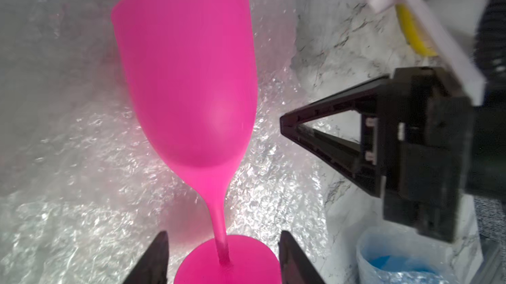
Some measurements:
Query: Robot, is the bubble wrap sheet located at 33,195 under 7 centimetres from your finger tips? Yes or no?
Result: No
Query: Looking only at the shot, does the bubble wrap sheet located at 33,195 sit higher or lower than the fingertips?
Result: Higher
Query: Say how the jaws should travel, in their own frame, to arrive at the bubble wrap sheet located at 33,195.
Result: Left by 11.8 centimetres; down by 2.1 centimetres; forward by 4.5 centimetres
